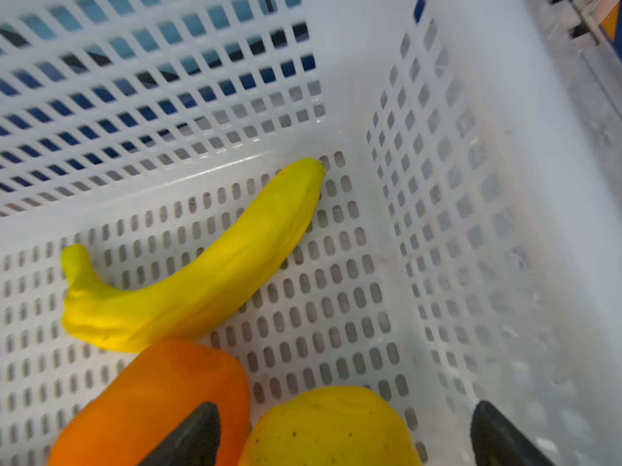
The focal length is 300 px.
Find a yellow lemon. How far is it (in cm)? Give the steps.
Pixel: (328, 448)
Opposite edges: (241, 453), (417, 453)
Apparent size = 417 − 241 = 176 px
Real size ≈ 6.0 cm
Distance = focal length × real size / apparent size = 300 × 6.0 / 176 = 10.2 cm
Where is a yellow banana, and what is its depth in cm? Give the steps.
Pixel: (196, 274)
Opposite edges: (61, 318), (308, 226)
Apparent size = √((308 − 61)² + (318 − 226)²) = 264 px
Real size ≈ 13.3 cm
Distance = focal length × real size / apparent size = 300 × 13.3 / 264 = 15.1 cm
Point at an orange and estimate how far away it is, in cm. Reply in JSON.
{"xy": [145, 417], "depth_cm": 10.4}
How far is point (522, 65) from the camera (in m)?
0.076
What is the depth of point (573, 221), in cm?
6.9
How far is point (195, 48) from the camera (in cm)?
12.9
